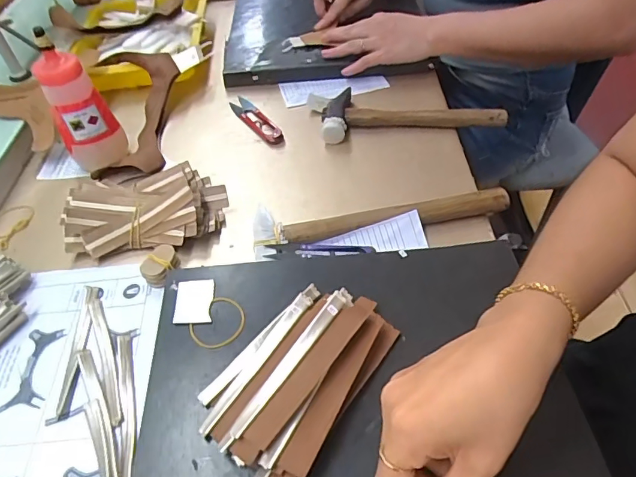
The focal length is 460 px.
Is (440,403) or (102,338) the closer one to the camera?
(440,403)

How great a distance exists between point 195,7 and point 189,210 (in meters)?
0.478

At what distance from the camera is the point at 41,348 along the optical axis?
15.50 inches

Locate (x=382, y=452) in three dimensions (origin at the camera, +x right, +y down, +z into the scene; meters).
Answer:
(0.036, 0.118, 0.255)

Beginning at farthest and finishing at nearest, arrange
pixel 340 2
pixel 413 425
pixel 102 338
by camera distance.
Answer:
1. pixel 340 2
2. pixel 102 338
3. pixel 413 425

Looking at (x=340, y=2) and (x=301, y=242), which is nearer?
(x=301, y=242)

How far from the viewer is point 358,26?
2.034 ft

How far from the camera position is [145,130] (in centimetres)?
59.2

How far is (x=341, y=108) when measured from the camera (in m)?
0.556

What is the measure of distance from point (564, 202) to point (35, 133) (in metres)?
0.579

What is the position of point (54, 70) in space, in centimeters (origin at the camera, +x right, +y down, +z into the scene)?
(-26.2, -16.7, 45.9)

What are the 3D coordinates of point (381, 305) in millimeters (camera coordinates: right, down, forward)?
(52, 55, 378)

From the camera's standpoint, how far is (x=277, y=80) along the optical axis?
645 millimetres

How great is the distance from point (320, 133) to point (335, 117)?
3.1 centimetres

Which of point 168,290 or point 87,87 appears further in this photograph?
point 87,87

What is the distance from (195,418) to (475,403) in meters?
0.194

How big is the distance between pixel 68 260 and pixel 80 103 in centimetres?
16.6

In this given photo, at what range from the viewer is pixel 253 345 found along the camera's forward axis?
35.6 cm

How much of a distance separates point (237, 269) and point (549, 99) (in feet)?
1.863

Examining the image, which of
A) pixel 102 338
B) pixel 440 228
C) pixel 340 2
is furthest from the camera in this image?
pixel 340 2

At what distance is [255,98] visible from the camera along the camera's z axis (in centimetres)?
62.5

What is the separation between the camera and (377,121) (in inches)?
21.97

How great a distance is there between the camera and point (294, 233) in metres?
0.443
